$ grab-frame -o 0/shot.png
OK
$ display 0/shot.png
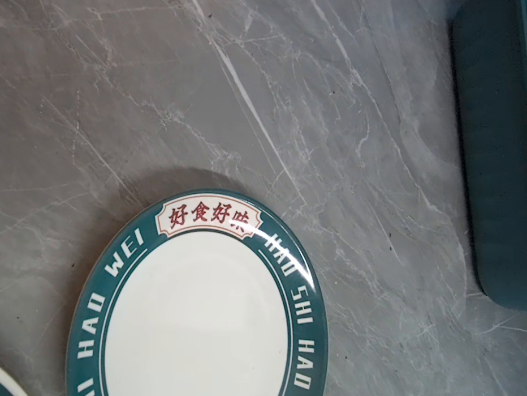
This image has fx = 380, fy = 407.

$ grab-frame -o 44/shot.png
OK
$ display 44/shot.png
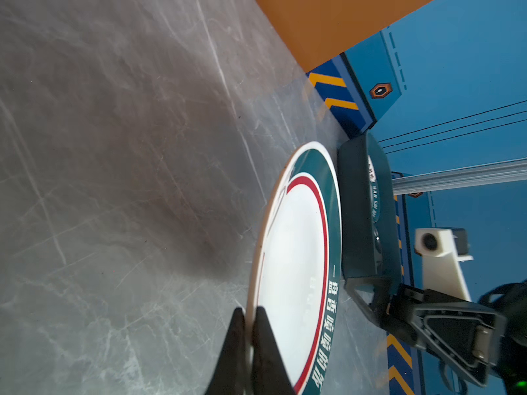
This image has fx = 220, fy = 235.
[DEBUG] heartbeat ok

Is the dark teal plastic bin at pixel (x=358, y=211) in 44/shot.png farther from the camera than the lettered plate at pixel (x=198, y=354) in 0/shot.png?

yes

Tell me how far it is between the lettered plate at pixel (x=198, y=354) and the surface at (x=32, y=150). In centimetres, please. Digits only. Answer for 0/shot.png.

15.0

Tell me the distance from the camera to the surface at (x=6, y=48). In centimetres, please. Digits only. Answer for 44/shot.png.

12.9

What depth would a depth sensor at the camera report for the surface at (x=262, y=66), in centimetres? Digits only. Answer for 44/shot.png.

35.2

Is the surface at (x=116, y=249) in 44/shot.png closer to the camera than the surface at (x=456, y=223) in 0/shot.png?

yes

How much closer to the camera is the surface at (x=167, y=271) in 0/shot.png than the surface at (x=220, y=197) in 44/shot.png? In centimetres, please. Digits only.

3.5

